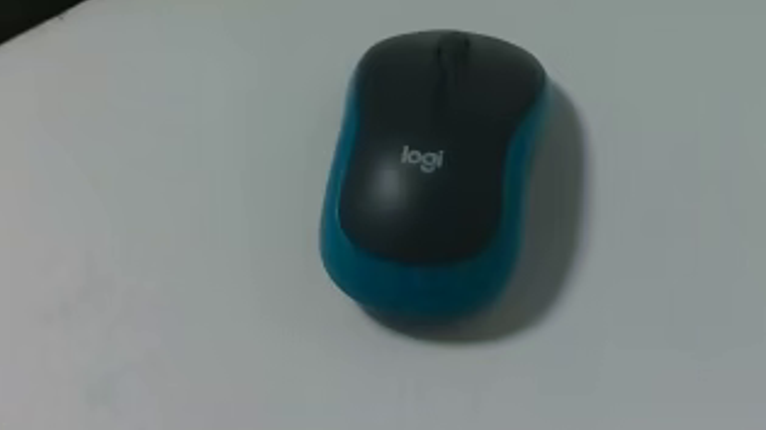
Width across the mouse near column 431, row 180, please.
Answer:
52 millimeters
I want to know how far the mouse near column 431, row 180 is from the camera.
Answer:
386 millimeters
